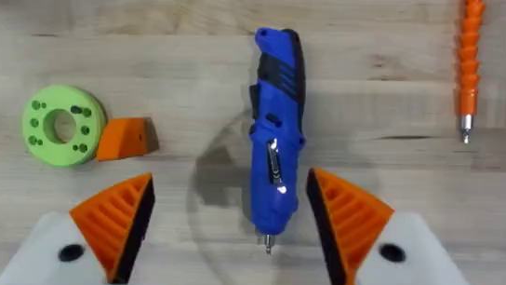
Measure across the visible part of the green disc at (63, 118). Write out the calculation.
Real size ≈ 8.6 cm
Edge pixels: (47, 163), (75, 89)
Size in pixels = √((75 - 47)² + (163 - 89)²) = 79 px
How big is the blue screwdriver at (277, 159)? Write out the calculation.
Real size ≈ 19.7 cm
Edge pixels: (277, 30), (277, 234)
Size in pixels = 234 - 30 = 204 px
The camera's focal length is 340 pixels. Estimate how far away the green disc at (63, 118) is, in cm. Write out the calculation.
Depth = focal length × real size / size in pixels = 340 × 8.6 / 79 = 37.0 cm
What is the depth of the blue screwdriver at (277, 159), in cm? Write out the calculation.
Depth = focal length × real size / size in pixels = 340 × 19.7 / 204 = 32.8 cm
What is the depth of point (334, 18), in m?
0.352
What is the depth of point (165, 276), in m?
0.390
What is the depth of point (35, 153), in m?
0.370
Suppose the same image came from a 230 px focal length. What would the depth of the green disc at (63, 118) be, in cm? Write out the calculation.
Depth = focal length × real size / size in pixels = 230 × 8.6 / 79 = 25.0 cm
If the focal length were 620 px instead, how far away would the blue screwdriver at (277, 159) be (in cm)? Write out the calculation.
Depth = focal length × real size / size in pixels = 620 × 19.7 / 204 = 59.9 cm
